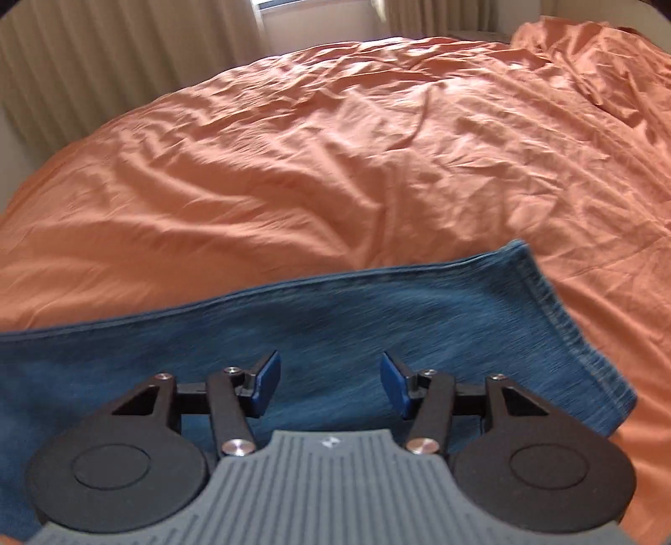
Prompt: Work out how far the spot at pixel (x=421, y=426) is from the camera's viewpoint. (Unit: centimeters)
Response: 6.5 centimeters

Prompt: Work out how far the spot at pixel (x=180, y=356) is from the camera's viewpoint. (Unit: centimeters)
Response: 21.8 centimeters

Prompt: Work out how far the orange bedsheet at pixel (x=293, y=168) is from the camera's viewpoint. (Unit: centimeters)
Response: 30.3 centimeters

Prompt: Work out how far the spot at pixel (x=378, y=415) is from the camera's viewpoint. (Unit: centimeters)
Response: 16.8 centimeters

Prompt: Work out how far the spot at pixel (x=325, y=52) is from the camera's viewpoint. (Unit: centimeters)
Response: 62.6 centimeters

